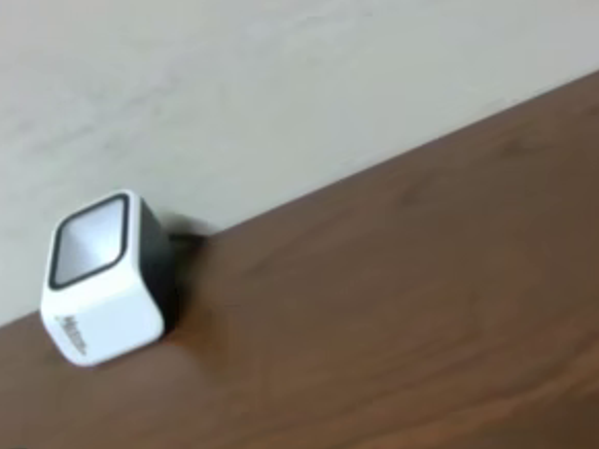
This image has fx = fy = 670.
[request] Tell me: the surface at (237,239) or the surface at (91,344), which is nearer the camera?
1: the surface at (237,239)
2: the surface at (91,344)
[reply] 2: the surface at (91,344)
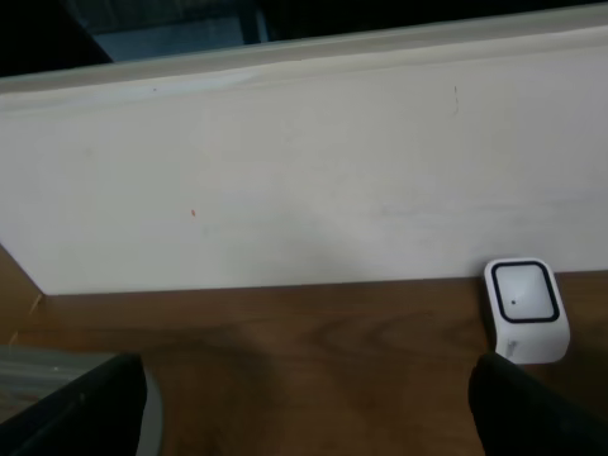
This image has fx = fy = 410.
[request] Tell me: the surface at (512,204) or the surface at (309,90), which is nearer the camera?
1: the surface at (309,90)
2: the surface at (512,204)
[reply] 1: the surface at (309,90)
